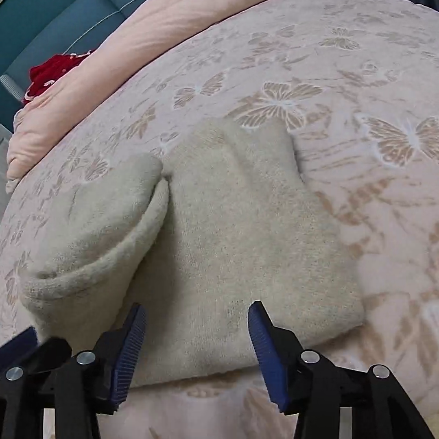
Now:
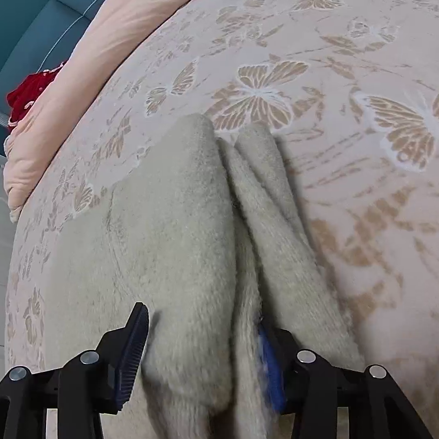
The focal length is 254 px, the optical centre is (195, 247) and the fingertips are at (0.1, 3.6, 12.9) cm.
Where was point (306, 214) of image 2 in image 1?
[310, 187]
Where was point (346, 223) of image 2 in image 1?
[341, 196]
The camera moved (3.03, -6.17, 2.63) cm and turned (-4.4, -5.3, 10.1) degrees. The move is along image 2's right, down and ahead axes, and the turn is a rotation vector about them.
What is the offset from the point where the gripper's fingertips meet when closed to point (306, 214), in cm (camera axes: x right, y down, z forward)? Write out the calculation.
In image 1: (310, 187)
Lens distortion: too large to triangulate
Depth by eye ≈ 15.7 cm
Right of the camera ≈ 7.4 cm
Down from the camera ≈ -2.2 cm
From the fingertips = (right, down, depth) - fingertips = (7.4, -2.2, 15.7) - (0.1, 3.6, 12.9) = (7.3, -5.8, 2.8) cm
Would the fingertips close on that exact spot? no
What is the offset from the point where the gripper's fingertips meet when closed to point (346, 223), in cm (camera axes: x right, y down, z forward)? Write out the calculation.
In image 1: (341, 196)
Lens distortion: too large to triangulate
Depth by eye ≈ 13.6 cm
Right of the camera ≈ 9.3 cm
Down from the camera ≈ -1.5 cm
From the fingertips = (right, down, depth) - fingertips = (9.3, -1.5, 13.6) - (0.1, 3.6, 12.9) = (9.2, -5.1, 0.7) cm
Would the fingertips close on that exact spot? no
